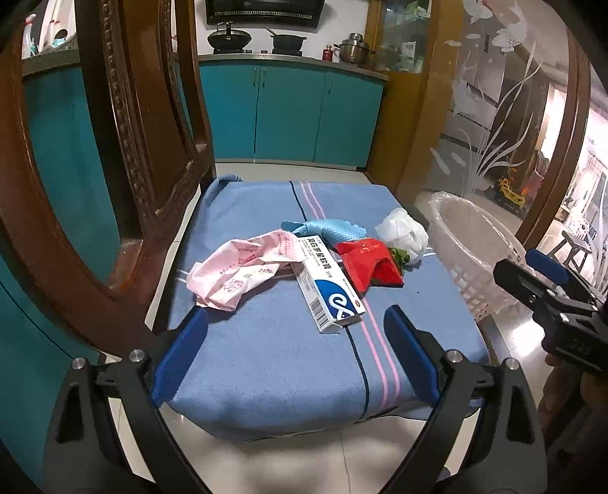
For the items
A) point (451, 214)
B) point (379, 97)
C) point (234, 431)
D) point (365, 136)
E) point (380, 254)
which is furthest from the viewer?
point (365, 136)

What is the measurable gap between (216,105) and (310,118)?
627 millimetres

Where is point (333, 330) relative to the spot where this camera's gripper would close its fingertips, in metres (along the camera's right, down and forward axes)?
(0.041, 0.055, 0.103)

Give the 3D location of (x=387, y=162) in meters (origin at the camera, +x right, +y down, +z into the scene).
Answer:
(0.612, -0.551, 1.391)

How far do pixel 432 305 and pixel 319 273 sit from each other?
0.16m

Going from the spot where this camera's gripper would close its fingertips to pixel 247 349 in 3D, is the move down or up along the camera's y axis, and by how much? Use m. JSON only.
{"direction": "down", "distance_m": 0.068}

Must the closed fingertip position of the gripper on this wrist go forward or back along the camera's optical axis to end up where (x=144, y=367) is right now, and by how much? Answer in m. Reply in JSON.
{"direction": "back", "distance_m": 0.071}

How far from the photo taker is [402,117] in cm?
115.2

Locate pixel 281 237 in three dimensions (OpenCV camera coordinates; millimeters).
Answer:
(-16, -10, 276)

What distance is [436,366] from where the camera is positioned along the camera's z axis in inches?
2.38

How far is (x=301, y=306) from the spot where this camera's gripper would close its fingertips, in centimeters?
13.5

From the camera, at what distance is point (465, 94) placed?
63.8cm

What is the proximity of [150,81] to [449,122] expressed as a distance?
1132mm

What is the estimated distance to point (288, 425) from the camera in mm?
179

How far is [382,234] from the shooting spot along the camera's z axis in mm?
317

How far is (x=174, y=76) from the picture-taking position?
0.22m

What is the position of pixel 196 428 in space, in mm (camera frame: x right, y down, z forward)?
(-247, 459, 413)

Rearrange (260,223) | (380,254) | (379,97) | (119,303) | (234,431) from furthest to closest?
(379,97) → (260,223) → (380,254) → (234,431) → (119,303)

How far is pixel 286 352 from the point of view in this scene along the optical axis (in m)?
0.21

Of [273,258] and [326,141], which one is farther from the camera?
[326,141]

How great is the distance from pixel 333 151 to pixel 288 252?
58.86 inches

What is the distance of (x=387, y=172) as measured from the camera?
140.9 centimetres

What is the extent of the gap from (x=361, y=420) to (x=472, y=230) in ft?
1.61

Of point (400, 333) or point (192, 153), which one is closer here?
point (400, 333)

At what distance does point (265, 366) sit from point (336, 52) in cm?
211.7

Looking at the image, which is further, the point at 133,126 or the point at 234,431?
the point at 234,431

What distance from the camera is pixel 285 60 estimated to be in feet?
3.61
